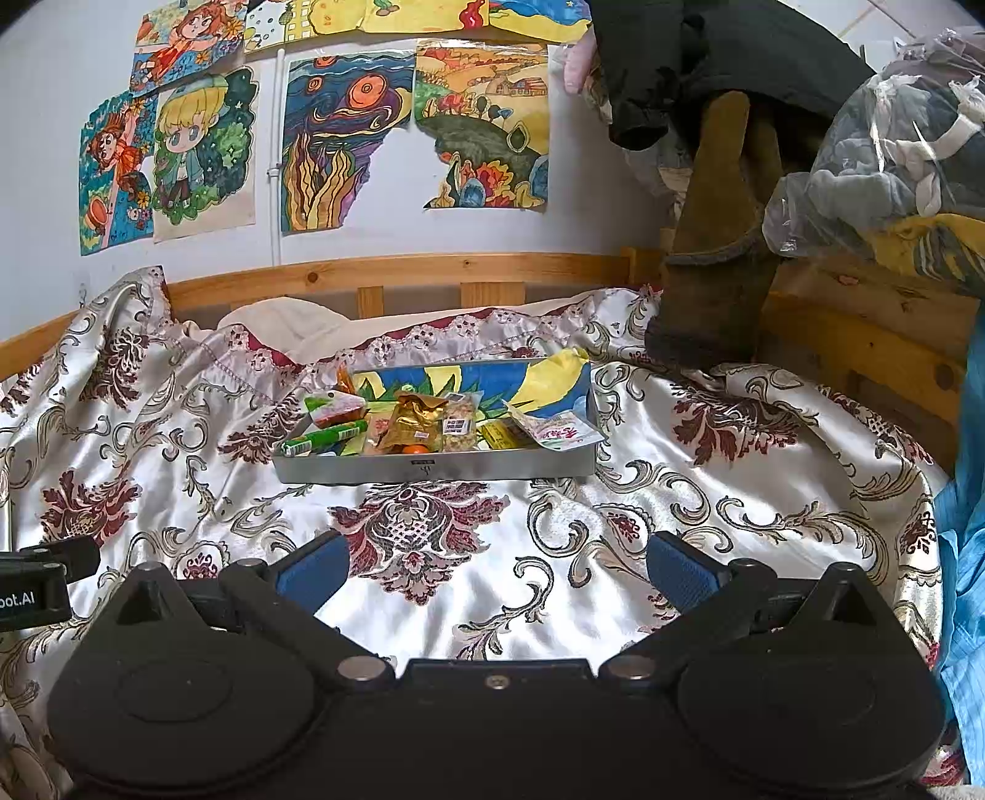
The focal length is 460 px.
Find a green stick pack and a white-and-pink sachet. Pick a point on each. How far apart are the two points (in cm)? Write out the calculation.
Green stick pack: at (321, 439), depth ~ 52.7 cm
White-and-pink sachet: at (557, 431), depth ~ 44.8 cm
Difference in the image plane ~ 27.1 cm
Depth difference = 52.7 - 44.8 = 7.9 cm
Distance = sqrt(difference in the image plane**2 + depth difference**2) = sqrt(27.1**2 + 7.9**2) = 28.2 cm
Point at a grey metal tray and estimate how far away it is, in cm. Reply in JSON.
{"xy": [430, 471], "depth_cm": 44.9}
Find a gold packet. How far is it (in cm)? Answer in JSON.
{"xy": [414, 419], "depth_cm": 49.7}
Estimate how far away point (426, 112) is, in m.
0.726
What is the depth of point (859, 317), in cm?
37.2
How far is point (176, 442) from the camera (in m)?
0.468
